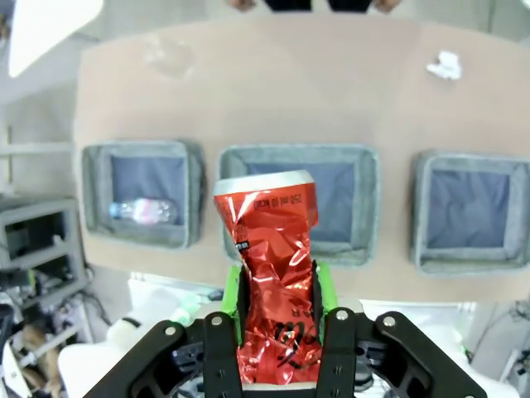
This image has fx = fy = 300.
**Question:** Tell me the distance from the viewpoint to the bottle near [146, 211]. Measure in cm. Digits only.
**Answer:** 62.8

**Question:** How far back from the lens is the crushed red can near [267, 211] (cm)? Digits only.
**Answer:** 14.1

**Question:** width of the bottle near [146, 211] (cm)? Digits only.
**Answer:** 5.6

